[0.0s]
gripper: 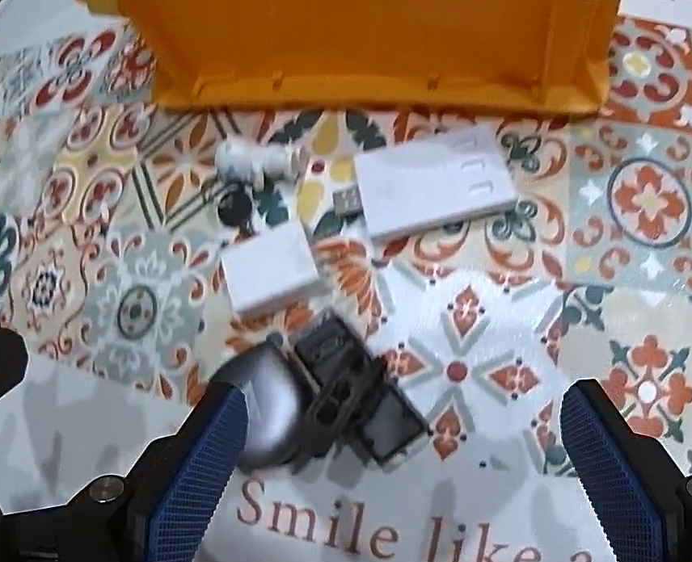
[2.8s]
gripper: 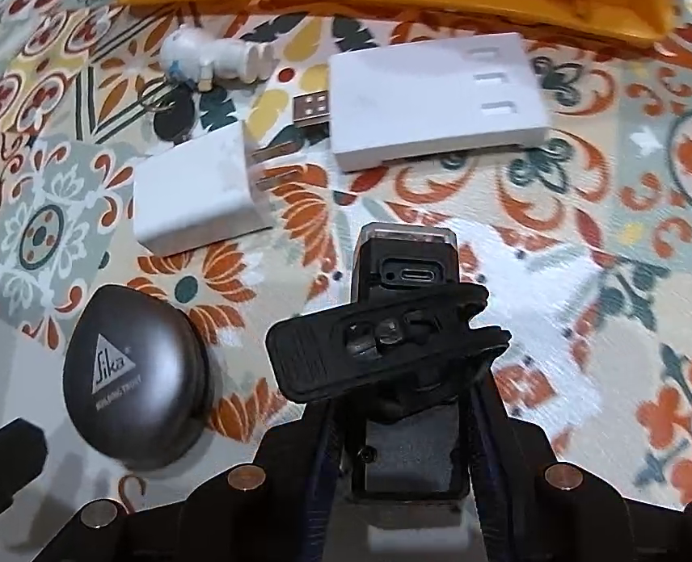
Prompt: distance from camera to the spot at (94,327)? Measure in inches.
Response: 5.9 in.

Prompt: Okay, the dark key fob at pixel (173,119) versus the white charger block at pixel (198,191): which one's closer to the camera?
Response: The white charger block.

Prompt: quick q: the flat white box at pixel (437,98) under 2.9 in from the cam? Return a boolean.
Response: False

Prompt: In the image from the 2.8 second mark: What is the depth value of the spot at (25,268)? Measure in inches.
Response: 7.8 in.

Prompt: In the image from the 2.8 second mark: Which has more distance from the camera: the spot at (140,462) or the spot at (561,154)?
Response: The spot at (561,154).

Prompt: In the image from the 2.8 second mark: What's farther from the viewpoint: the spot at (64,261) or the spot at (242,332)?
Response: The spot at (64,261).

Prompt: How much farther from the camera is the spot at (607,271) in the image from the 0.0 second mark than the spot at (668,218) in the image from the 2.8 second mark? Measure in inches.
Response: 2.8 in.

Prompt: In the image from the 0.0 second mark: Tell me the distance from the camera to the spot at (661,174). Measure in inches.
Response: 9.0 in.

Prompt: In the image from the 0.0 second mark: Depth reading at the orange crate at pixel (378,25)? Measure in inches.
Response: 8.9 in.

